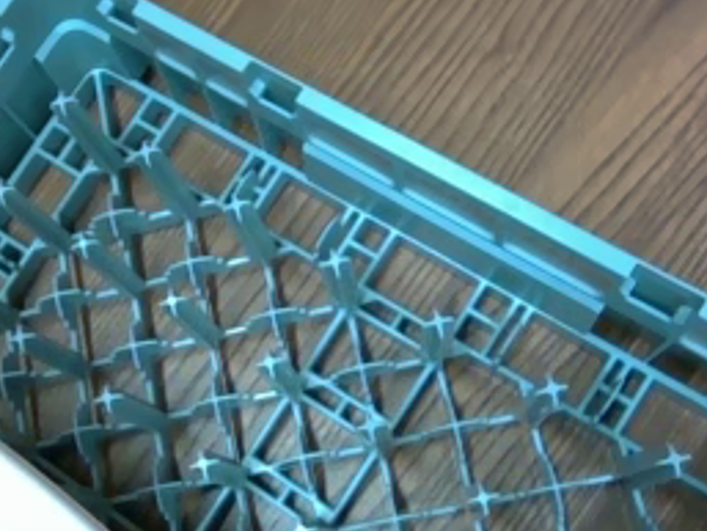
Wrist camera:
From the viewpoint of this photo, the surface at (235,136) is 500 mm away.
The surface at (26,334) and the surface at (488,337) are 245 mm apart.
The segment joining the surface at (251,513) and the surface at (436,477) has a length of 94 mm.
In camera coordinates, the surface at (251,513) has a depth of 444 mm.
